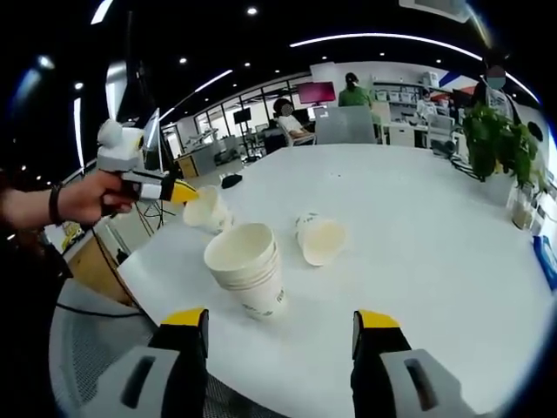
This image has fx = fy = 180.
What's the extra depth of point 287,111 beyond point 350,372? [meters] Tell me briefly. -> by 1.850 metres
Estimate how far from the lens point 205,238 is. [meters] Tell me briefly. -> It's roughly 0.414 metres from the lens.
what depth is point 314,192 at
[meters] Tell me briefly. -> 0.494 metres or so.
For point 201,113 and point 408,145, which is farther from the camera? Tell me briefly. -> It would be point 201,113.
